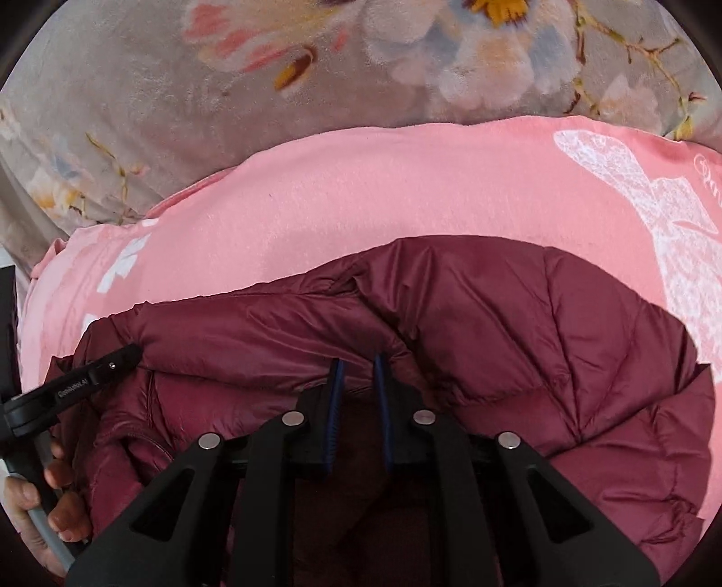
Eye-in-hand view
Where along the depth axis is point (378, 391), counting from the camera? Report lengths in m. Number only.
0.096
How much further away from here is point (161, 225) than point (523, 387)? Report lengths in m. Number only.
0.197
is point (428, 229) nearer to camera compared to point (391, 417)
No
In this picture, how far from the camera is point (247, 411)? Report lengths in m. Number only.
0.115
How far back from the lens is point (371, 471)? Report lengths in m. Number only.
0.092
